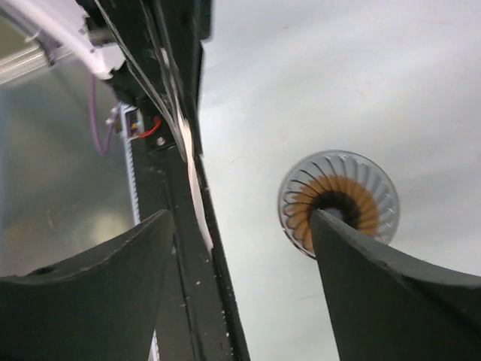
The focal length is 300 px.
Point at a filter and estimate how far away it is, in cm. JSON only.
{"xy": [341, 183], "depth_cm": 31.8}
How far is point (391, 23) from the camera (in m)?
0.55
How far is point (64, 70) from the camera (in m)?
0.71
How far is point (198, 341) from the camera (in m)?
0.45
